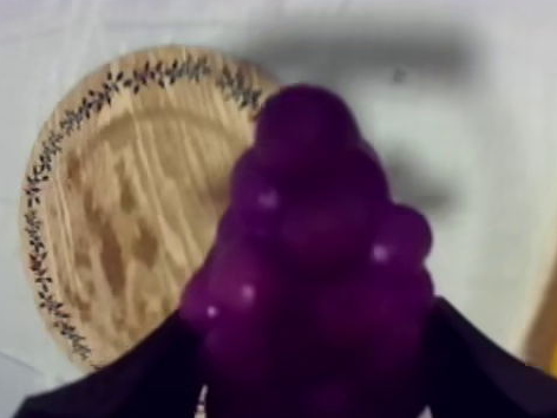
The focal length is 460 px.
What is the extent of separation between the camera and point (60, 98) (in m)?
0.363

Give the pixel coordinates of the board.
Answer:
(116, 189)

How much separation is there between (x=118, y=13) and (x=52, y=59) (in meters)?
0.078

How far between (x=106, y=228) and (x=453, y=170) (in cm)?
27.8

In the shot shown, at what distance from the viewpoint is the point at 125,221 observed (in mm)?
363

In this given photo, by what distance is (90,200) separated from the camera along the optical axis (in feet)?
1.210

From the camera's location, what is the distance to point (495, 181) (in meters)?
0.294

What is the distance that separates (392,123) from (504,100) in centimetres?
8.2

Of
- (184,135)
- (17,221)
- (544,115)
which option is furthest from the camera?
(17,221)

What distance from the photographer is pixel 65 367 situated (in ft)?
1.309

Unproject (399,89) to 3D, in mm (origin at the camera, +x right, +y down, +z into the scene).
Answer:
(82, -83, 301)

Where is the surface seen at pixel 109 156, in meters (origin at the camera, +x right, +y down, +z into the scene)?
(-0.140, -0.043, 0.359)

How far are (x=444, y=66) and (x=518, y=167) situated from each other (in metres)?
0.088

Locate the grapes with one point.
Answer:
(316, 248)

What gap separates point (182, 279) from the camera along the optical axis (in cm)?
35.6

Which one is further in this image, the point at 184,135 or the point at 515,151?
the point at 184,135

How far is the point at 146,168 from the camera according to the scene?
1.154 ft

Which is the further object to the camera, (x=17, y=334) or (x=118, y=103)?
(x=17, y=334)

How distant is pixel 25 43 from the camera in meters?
0.366
